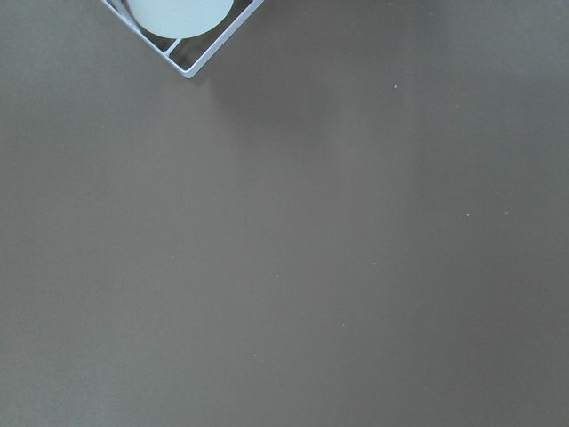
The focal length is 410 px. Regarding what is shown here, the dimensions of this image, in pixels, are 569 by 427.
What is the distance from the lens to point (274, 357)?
0.365m

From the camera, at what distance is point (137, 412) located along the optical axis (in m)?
0.359

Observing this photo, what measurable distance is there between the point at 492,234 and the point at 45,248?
398 millimetres

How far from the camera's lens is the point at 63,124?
0.365m

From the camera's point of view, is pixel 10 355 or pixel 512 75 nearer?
pixel 10 355

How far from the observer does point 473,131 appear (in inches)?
14.86

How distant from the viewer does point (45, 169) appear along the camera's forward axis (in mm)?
363

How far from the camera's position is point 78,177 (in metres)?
0.364

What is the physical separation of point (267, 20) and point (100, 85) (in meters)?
0.160

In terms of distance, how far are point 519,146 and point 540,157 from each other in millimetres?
22

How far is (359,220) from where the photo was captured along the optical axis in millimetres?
371

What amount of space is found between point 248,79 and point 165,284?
19.6cm

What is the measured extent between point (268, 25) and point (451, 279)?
0.283m

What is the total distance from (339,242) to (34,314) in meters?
0.274

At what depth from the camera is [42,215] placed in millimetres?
362

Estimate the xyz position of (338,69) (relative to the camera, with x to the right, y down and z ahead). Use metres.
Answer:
(0.048, -0.132, 0.375)

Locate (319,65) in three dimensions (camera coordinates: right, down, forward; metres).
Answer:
(0.031, -0.136, 0.375)

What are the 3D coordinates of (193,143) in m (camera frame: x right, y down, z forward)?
(-0.081, -0.064, 0.368)

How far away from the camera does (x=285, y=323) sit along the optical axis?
366 millimetres
